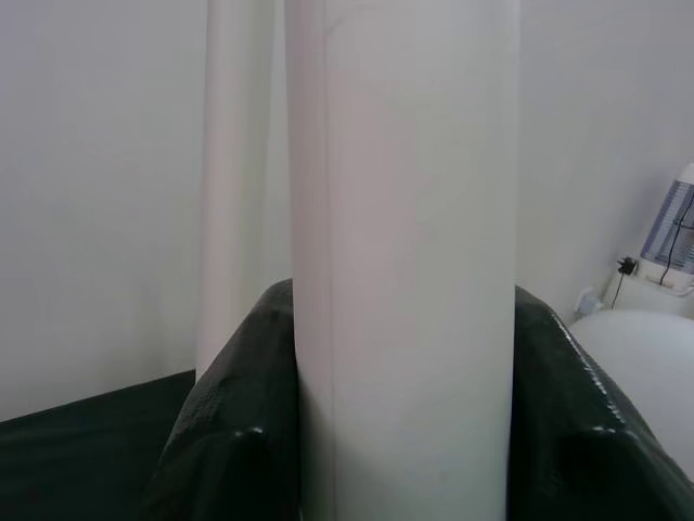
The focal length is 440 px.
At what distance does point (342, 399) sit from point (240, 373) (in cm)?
1.4

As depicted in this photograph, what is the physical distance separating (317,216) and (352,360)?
0.020 metres

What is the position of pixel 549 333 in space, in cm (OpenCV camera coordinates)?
(3.0, 1.1, 6.6)

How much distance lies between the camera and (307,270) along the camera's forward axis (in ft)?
0.210

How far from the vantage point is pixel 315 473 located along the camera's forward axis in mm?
65

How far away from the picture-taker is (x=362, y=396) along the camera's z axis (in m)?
0.060

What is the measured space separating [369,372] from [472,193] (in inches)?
1.08

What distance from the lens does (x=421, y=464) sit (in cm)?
6.0

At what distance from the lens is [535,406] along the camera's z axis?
58 mm

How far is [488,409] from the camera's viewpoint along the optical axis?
6.1 cm

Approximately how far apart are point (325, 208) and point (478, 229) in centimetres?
2.1

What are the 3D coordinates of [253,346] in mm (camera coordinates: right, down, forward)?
(-14, 12, 63)

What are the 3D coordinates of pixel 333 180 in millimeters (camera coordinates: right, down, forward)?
(-2, -11, 60)

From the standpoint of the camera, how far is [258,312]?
7.2 cm

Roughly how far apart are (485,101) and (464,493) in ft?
0.175

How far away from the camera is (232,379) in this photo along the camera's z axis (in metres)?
0.057

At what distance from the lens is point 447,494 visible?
6.0cm
